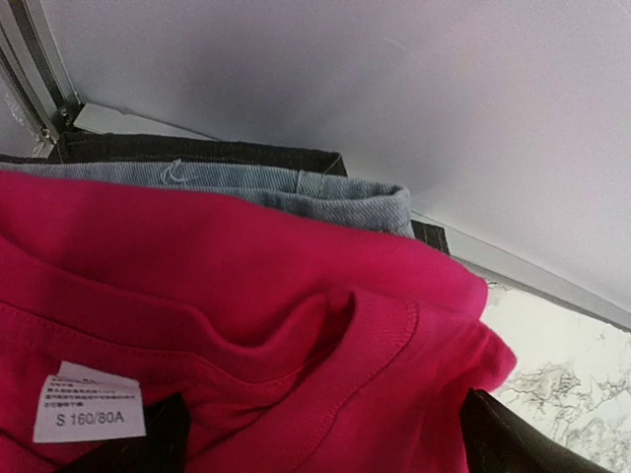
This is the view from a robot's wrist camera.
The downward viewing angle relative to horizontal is 66°.
